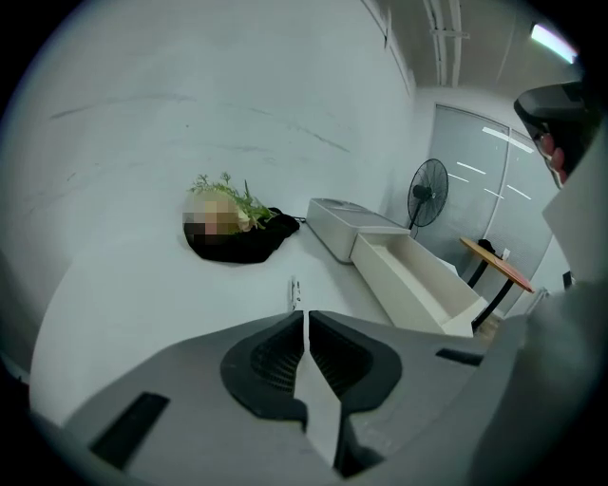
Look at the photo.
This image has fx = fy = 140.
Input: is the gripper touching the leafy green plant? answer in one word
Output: no
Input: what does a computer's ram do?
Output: holds data temporarily while in use
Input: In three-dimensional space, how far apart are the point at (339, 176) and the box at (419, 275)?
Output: 593mm
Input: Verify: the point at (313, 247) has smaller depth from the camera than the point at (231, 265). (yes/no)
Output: no
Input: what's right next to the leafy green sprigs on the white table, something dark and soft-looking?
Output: a black cloth-like thing
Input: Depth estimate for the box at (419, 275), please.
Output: 264mm
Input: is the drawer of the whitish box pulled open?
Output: yes, it's open
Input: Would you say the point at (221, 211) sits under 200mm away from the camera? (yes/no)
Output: no
